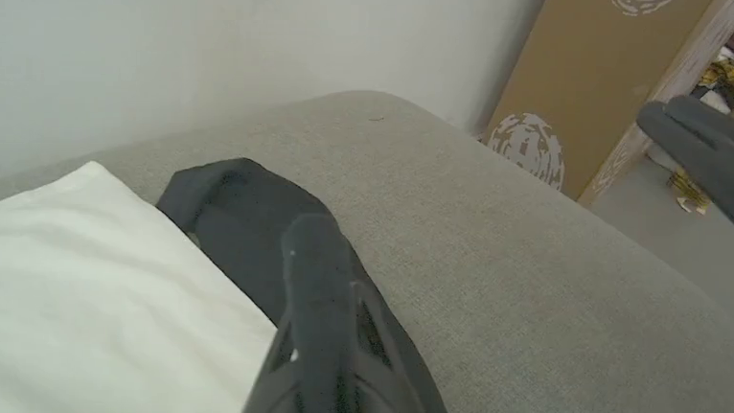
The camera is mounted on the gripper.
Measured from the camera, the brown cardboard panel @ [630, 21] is 72.9 centimeters away.
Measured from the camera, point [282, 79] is 64.1 centimeters away.
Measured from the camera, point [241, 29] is 55.3 centimeters away.
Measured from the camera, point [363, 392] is 7.3 centimeters away.
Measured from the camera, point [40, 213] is 29.5 centimeters away.
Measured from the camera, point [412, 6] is 73.0 centimeters away.
